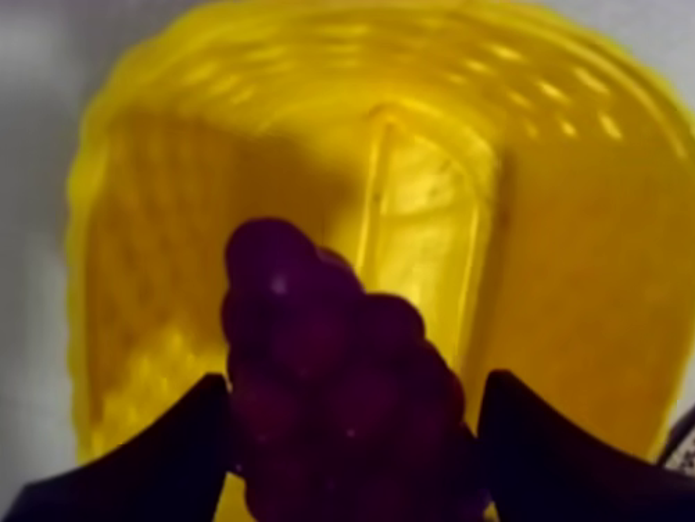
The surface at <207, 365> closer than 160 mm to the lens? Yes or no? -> No
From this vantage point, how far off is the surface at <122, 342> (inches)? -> 6.4 in
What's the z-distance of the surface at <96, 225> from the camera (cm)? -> 13.5 cm
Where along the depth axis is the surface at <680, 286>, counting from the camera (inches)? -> 6.0 in
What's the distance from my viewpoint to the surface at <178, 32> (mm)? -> 120 mm
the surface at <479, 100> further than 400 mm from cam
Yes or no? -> No
